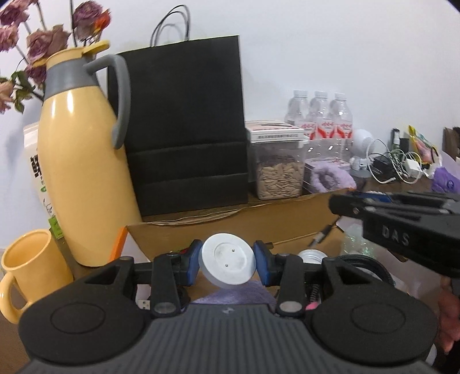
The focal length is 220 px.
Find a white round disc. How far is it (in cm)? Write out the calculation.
Pixel: (227, 259)
Endpoints: (201, 248), (253, 274)
Size in the image = sqrt((253 - 201)^2 + (274 - 248)^2) = 58 px
True size ≈ 3.7 cm
Distance from the camera = focal length * true size / size in the image = 220 * 3.7 / 58 = 14.0 cm
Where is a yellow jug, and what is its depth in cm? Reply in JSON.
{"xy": [83, 173], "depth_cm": 22.5}
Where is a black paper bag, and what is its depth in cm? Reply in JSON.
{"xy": [187, 129], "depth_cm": 37.7}
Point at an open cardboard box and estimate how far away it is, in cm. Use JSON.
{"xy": [230, 227], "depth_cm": 27.3}
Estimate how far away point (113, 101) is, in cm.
33.6
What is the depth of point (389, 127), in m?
0.566
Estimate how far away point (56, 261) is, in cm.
20.1
